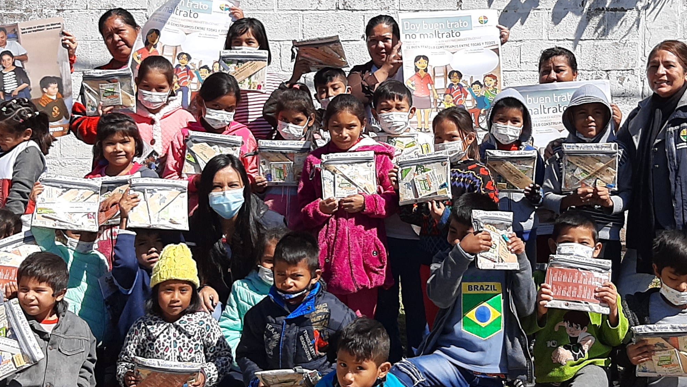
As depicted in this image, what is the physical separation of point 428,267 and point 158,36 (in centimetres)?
230

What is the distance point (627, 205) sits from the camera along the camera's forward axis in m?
4.67

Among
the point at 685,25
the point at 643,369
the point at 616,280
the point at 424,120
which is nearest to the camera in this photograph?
the point at 643,369

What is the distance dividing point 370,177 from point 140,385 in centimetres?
141

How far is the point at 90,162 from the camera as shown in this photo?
7888 mm

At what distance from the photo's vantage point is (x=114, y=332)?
15.8 feet

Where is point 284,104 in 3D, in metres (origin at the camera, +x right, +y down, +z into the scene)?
(-0.30, -0.46, 5.07)

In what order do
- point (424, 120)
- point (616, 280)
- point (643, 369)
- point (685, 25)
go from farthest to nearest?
point (685, 25) > point (424, 120) > point (616, 280) > point (643, 369)

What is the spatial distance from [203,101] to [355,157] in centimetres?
116

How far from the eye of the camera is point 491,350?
4.31 meters

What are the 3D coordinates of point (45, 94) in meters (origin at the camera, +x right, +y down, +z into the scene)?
(-1.66, -0.55, 5.57)

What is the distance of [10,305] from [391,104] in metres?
2.08

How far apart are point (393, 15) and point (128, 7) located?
2038mm

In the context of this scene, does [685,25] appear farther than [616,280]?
Yes

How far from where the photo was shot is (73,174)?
791 centimetres

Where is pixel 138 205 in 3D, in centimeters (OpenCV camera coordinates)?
(-93, 5, 452)

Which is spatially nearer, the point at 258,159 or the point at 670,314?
the point at 670,314

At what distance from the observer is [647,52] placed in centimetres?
737

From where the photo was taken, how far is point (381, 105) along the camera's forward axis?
5100 mm

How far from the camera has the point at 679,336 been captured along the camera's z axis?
3867mm

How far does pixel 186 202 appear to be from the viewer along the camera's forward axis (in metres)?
4.57

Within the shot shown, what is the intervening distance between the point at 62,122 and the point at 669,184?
3341 millimetres
